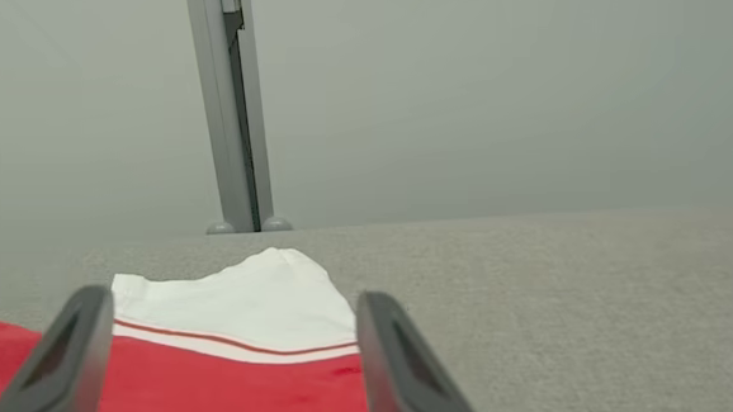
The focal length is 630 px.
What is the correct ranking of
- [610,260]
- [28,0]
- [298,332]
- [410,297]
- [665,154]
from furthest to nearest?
[665,154]
[28,0]
[610,260]
[410,297]
[298,332]

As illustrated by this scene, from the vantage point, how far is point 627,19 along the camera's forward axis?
678 mm

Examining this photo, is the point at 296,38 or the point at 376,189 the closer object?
the point at 296,38

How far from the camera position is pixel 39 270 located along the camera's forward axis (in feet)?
1.317

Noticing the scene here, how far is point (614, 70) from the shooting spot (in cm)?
69.7

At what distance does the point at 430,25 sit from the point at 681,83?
0.260 meters

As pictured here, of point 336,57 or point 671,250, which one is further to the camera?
point 336,57

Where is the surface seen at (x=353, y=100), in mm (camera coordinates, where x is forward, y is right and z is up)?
(699, -18, 115)

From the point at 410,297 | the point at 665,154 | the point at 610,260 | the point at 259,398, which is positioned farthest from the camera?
the point at 665,154

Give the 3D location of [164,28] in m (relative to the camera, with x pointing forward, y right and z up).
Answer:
(0.654, -0.217, 0.192)

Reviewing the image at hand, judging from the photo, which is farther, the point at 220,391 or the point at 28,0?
the point at 28,0

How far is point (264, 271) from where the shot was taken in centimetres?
37.7

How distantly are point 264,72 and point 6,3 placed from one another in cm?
29.1

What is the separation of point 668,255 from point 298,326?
0.227 m

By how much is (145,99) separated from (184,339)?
0.453 meters

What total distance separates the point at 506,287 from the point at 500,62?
38.2 centimetres

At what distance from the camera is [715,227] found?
44.1 cm

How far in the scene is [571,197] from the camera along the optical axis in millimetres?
753

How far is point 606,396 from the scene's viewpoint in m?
0.277

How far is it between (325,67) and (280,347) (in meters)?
0.439

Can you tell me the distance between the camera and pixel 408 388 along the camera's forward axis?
0.274 ft

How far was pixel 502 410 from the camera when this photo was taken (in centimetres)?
26.6

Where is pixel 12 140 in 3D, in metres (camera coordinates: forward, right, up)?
(0.689, -0.426, 0.085)
